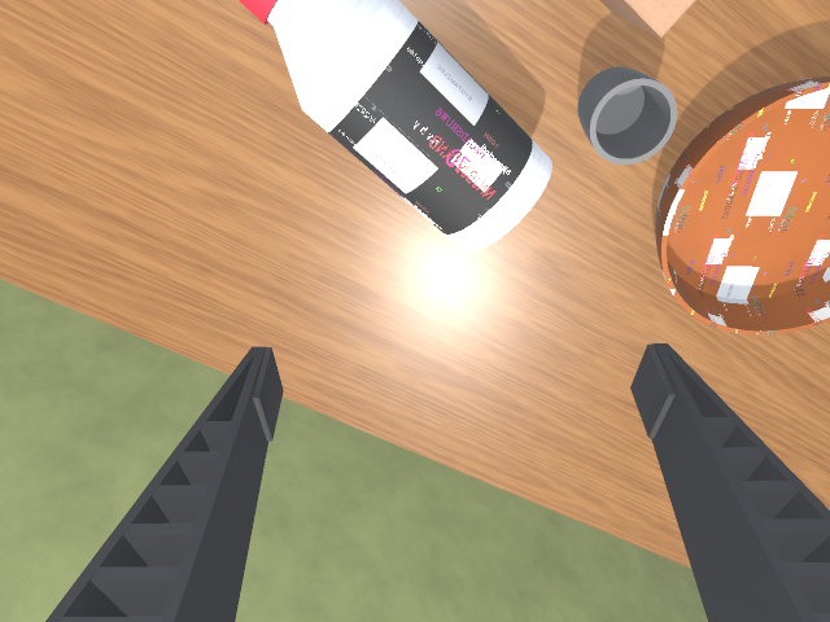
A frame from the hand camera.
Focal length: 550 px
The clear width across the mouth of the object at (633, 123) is 3.4cm.
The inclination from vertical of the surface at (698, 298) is 13°.
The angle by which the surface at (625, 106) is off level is 0°.
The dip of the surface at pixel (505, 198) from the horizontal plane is 16°.
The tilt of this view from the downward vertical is 35°.
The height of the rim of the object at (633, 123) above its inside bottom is 3.4cm.
